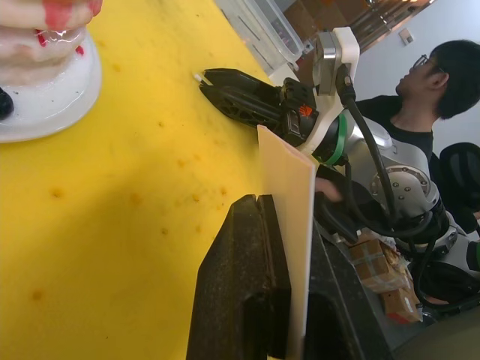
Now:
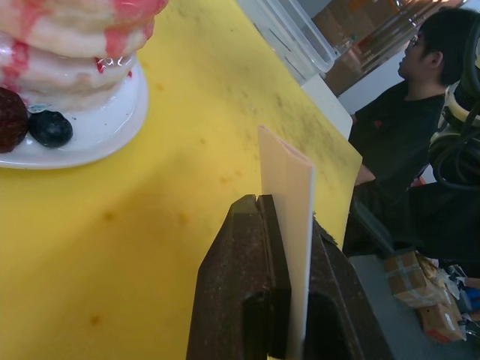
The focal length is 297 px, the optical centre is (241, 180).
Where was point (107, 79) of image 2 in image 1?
[51, 53]
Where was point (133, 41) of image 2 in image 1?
[78, 15]
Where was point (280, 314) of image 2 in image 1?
on the gripper
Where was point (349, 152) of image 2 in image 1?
hidden
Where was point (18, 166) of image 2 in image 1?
out of view
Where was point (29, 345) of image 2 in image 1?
out of view
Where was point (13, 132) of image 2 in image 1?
out of view
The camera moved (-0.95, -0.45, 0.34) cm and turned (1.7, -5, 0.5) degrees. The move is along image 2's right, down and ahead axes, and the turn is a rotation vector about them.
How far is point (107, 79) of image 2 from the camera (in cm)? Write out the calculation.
Same point in image 1: (51, 53)
Lens distortion: small
With the camera's turn undone = (51, 53) rotated by (-1.7, 5, -0.5) degrees = (87, 71)
Shift in x = 87 - 107 = -20 px
Pixels from centre = 87 - 241 = -154 px
Depth = (focal length × move right - pixels from centre × move ahead) / shift = (297 × (-0.95) - (-154) × 0.34) / (-20) = (-282.15 - (-52.36)) / (-20) = -229.79 / (-20) = 11.5 cm
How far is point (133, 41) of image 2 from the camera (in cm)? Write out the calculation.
Same point in image 1: (78, 15)
Lens distortion: small
With the camera's turn undone = (78, 15) rotated by (-1.7, 5, -0.5) degrees = (111, 34)
Shift in x = 111 - 133 = -22 px
Pixels from centre = 111 - 241 = -130 px
Depth = (focal length × move right - pixels from centre × move ahead) / shift = (297 × (-0.95) - (-130) × 0.34) / (-22) = (-282.15 - (-44.2)) / (-22) = -237.95 / (-22) = 10.8 cm
